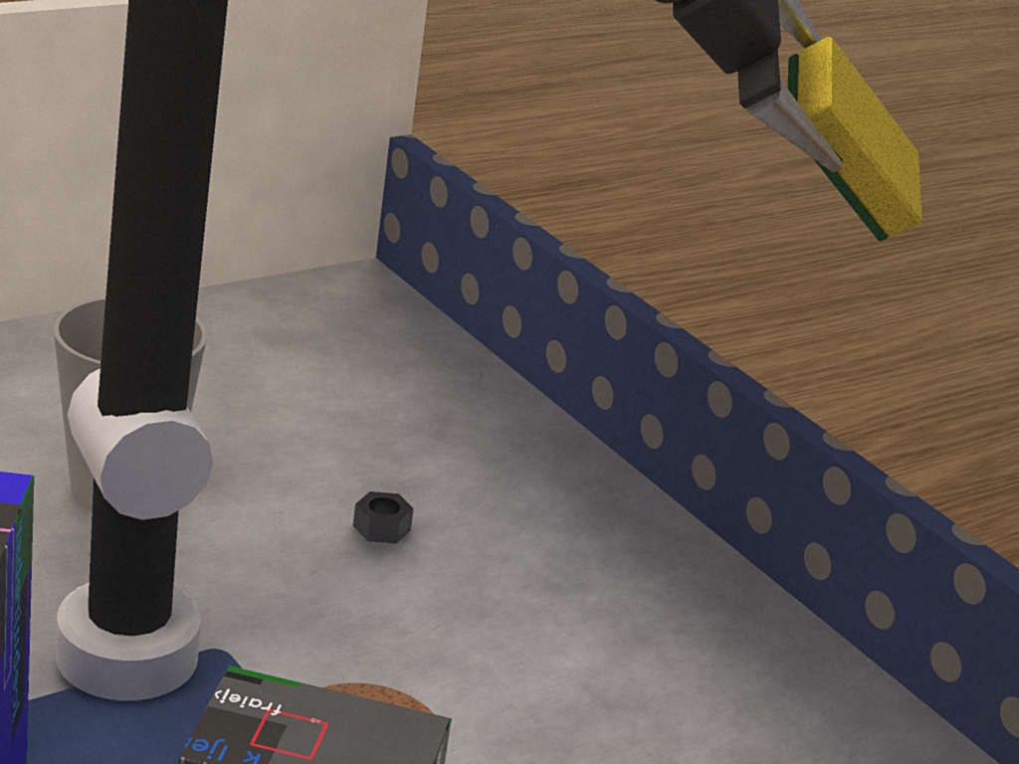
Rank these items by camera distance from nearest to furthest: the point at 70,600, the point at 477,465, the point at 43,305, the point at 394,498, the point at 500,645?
the point at 70,600, the point at 500,645, the point at 394,498, the point at 477,465, the point at 43,305

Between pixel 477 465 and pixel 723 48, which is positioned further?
pixel 477 465

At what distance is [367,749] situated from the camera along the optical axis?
0.814m

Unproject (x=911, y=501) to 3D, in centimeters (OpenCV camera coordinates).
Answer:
(23.7, 7.1, 117.7)

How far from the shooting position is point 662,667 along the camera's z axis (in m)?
1.177

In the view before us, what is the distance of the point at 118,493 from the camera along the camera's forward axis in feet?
3.326

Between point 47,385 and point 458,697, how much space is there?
411 mm

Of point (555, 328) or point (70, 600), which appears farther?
point (555, 328)

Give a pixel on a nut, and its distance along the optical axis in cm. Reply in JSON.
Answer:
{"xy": [383, 517], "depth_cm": 124.5}

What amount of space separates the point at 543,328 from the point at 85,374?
37.7 centimetres

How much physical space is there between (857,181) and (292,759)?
20.07 inches

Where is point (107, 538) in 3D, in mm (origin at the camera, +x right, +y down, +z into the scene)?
(-211, 83, 1048)

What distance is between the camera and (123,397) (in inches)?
39.59

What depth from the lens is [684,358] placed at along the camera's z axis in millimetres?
1308

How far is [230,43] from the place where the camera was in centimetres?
143.1

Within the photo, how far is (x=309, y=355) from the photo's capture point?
1449mm

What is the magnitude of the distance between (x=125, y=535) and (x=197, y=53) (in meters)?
0.269

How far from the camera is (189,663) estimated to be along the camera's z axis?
1.094m
